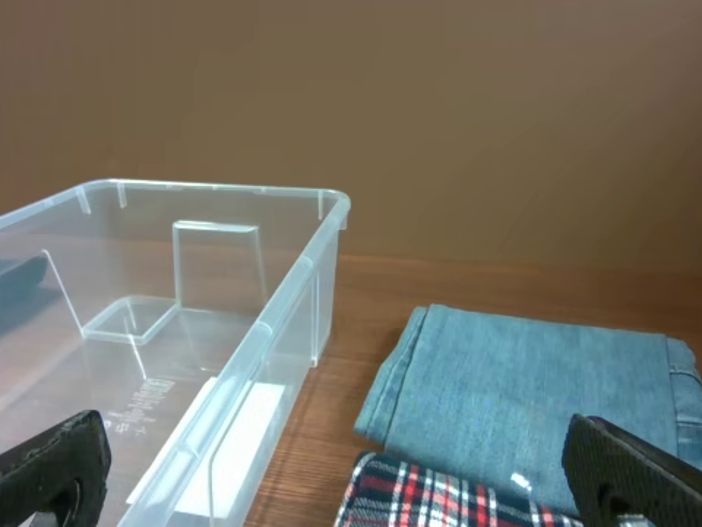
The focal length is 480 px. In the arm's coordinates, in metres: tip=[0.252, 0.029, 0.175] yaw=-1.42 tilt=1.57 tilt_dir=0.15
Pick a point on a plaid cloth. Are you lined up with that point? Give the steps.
Plaid cloth: at (402, 495)
Spot straight below the gripper: below the picture
Offset right in the picture ≈ 0.027 m
Offset up in the picture ≈ 0.100 m
Picture right, in the arm's axes = (cos(yaw), sin(yaw)) = (cos(-1.42), sin(-1.42)) = (0.150, -0.989)
Picture up, in the arm's axes = (-sin(yaw), cos(yaw)) = (0.989, 0.150)
Move = offset right × picture right + offset up × picture up = 0.027 × (0.150, -0.989) + 0.100 × (0.989, 0.150) = (0.103, -0.012) m
Goal = tip + move = (0.252, 0.029) + (0.103, -0.012) = (0.355, 0.017) m
Length of the move = √(0.103² + (-0.012)²) = 0.104 m
Lined up (within 0.02 m)? 0.104 ≥ 0.02, so no
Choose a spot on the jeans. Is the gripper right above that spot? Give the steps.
Jeans: at (487, 378)
Spot straight below the gripper: below the picture
Offset right in the picture ≈ 0.098 m
Offset up in the picture ≈ 0.204 m
Picture right, in the arm's axes = (cos(yaw), sin(yaw)) = (cos(-1.42), sin(-1.42)) = (0.150, -0.989)
Picture up, in the arm's axes = (-sin(yaw), cos(yaw)) = (0.989, 0.150)
Move = offset right × picture right + offset up × picture up = 0.098 × (0.150, -0.989) + 0.204 × (0.989, 0.150) = (0.216, -0.066) m
Goal = tip + move = (0.252, 0.029) + (0.216, -0.066) = (0.468, -0.037) m
Length of the move = √(0.216² + (-0.066)²) = 0.226 m
Lined up (within 0.02 m)? 0.226 ≥ 0.02, so no
